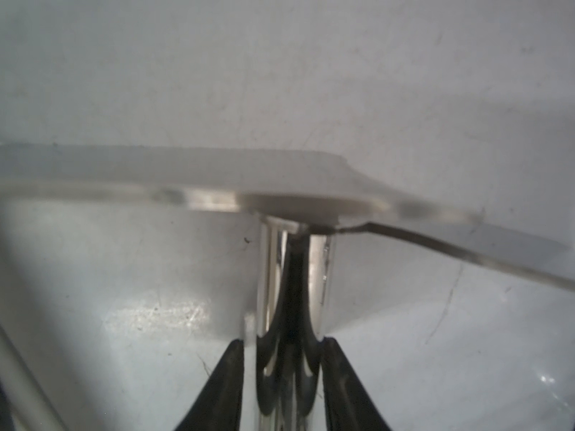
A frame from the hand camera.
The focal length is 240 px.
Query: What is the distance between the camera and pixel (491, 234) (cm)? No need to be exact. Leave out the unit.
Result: 10
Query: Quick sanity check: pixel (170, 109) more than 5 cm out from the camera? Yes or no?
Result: yes
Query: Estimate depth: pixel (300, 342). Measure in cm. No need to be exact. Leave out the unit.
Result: 8
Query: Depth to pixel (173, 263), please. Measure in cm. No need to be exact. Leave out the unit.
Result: 9
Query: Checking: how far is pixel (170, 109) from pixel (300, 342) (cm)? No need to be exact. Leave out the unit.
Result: 8
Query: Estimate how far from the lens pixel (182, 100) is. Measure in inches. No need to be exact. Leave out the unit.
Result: 3
